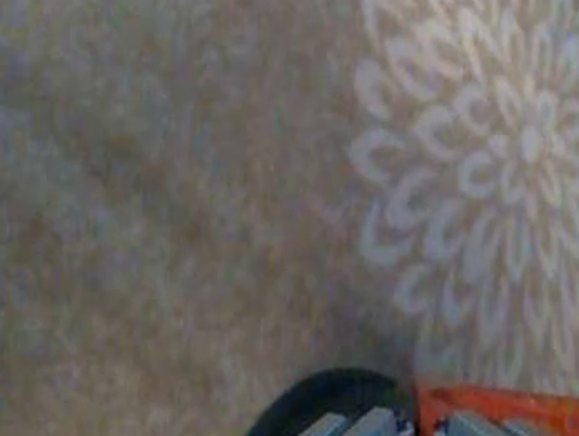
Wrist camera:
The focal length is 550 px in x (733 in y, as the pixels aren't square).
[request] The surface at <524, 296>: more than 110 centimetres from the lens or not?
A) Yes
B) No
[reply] B) No
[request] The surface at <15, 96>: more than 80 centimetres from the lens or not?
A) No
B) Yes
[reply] A) No
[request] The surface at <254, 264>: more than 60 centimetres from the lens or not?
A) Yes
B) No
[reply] B) No
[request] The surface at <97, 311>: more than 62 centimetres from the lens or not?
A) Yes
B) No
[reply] B) No
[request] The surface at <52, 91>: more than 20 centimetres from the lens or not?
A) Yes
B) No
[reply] A) Yes
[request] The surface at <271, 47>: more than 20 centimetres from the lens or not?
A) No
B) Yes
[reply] B) Yes
